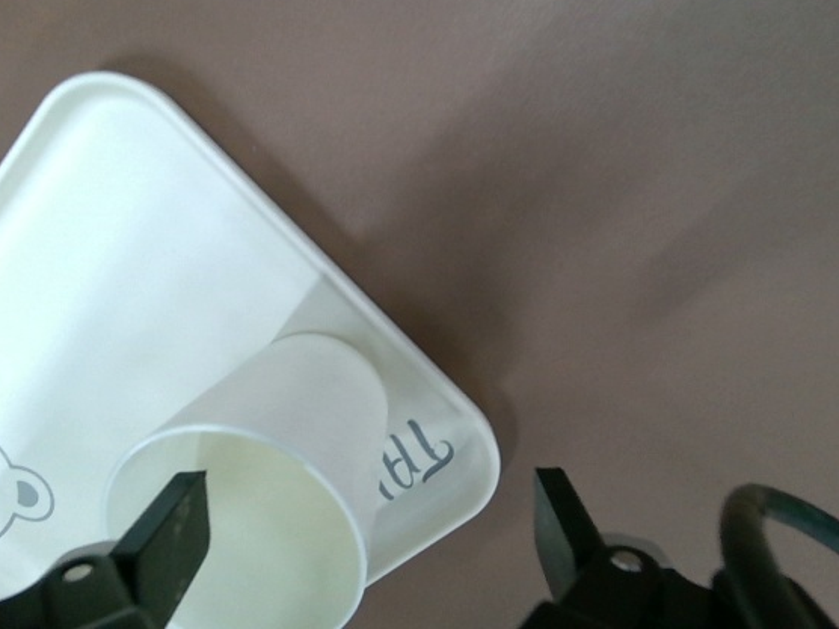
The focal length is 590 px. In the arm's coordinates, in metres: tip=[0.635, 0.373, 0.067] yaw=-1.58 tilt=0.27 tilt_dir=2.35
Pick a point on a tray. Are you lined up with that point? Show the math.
Tray: pixel (89, 252)
Where the gripper would land: (370, 481)
Offset right in the picture ≈ -0.128 m
Offset up in the picture ≈ 0.045 m
Picture right, in the arm's axes = (cos(yaw), sin(yaw)) = (cos(-1.58), sin(-1.58)) = (-0.009, -1.000)
Picture up, in the arm's axes = (-sin(yaw), cos(yaw)) = (1.000, -0.009)
Move = offset right × picture right + offset up × picture up = -0.128 × (-0.009, -1.000) + 0.045 × (1.000, -0.009) = (0.046, 0.128) m
New position = tip + move = (0.635, 0.373) + (0.046, 0.128) = (0.681, 0.501) m
Distance to move = √(0.046² + 0.128²) = 0.136 m
Lined up (within 0.02 m)? 0.136 ≥ 0.02, so no
